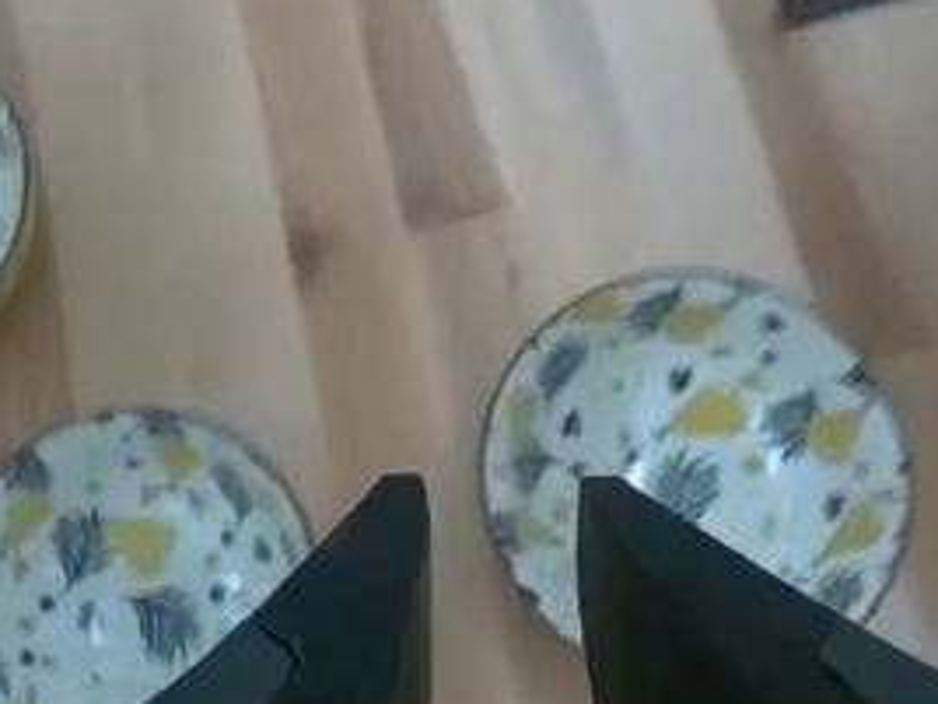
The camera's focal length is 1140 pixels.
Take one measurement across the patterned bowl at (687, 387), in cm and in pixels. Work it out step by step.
Physical size ≈ 11.8 cm
Edges: (485, 466), (897, 435)
Size in pixels = sqrt((897 - 485)^2 + (466 - 435)^2) = 413 px
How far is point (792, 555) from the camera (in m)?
0.348
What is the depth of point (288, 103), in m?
0.438
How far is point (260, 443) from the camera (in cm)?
40.0
